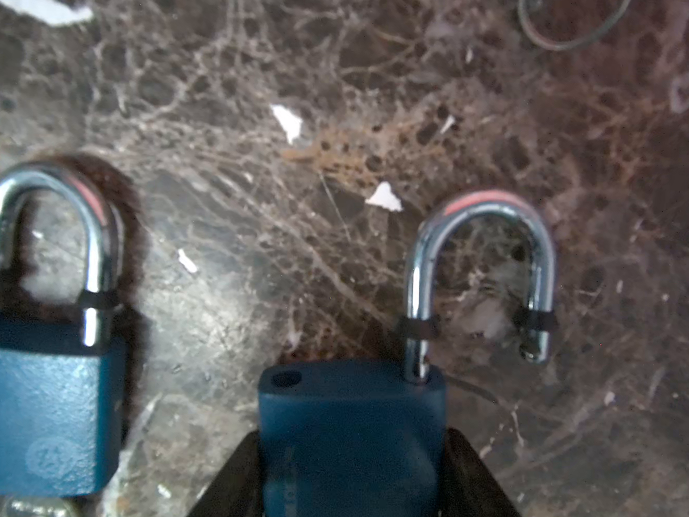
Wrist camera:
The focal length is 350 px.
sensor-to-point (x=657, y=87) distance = 3.2 in
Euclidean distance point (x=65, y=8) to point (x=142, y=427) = 3.8 in
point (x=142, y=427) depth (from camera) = 3.8 in
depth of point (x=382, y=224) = 3.4 in
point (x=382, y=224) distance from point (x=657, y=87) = 2.8 in
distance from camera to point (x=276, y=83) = 3.1 in
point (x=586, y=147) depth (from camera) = 3.3 in
